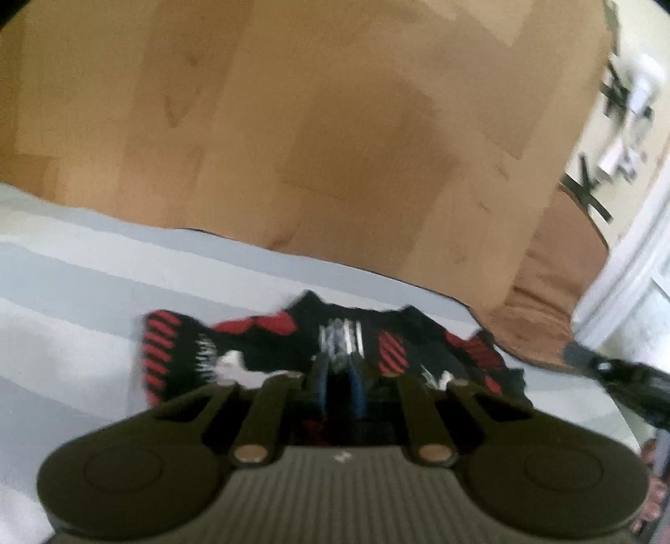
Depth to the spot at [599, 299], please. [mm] 555 millimetres.
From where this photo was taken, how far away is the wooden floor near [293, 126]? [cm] 27.9 centimetres.
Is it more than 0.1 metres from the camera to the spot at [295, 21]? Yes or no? Yes.
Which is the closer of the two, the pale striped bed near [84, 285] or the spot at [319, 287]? The pale striped bed near [84, 285].
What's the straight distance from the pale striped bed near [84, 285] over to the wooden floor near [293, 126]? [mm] 237 millimetres.
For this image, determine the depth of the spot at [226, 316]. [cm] 22.9 centimetres.
